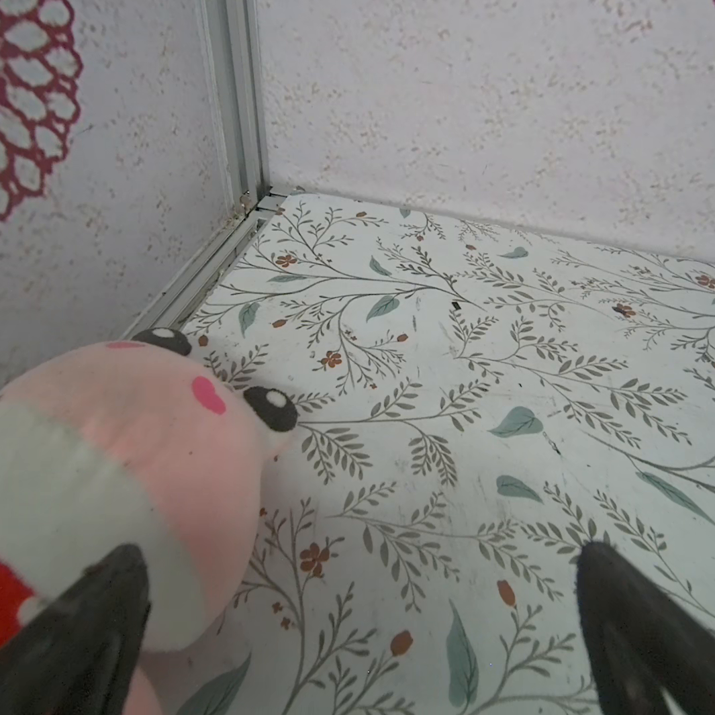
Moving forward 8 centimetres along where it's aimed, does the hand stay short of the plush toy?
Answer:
No
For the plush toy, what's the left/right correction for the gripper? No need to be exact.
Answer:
8 centimetres left
